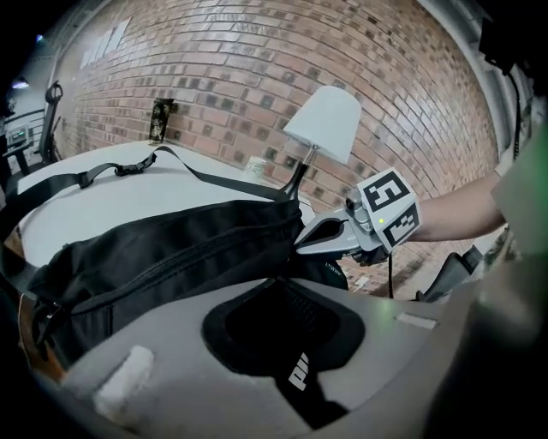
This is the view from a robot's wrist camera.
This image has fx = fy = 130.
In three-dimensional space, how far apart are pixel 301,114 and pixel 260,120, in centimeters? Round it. Around 21 centimeters
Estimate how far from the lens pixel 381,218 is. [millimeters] Around 122 millimeters
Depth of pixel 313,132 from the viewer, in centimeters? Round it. Around 27 centimeters
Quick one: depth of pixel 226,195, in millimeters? Around 301 millimeters
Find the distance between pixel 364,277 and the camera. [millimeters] Around 832 millimeters
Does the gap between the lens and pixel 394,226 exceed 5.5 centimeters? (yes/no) Yes
